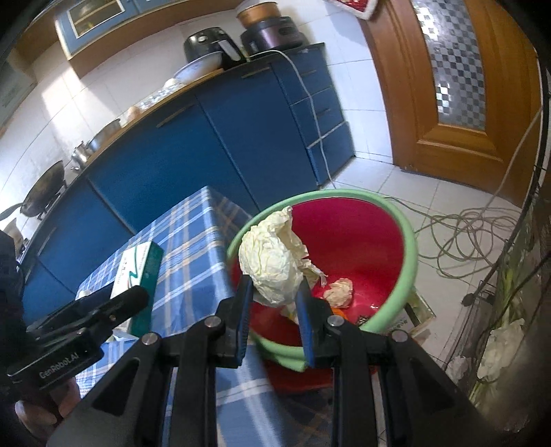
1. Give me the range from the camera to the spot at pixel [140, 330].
12.5 centimetres
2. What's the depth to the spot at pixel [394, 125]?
84.4 centimetres
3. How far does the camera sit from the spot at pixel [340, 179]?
119.0 centimetres
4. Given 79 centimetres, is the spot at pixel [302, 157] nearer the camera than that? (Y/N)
N
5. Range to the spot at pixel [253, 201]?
92.7 centimetres
